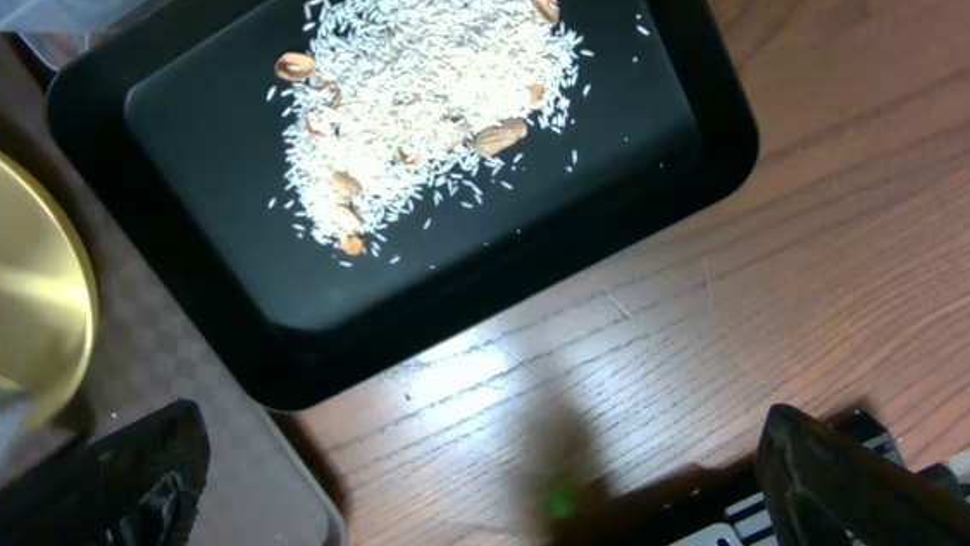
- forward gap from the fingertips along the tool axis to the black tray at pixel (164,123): 20 cm
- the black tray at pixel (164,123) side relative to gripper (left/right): Left
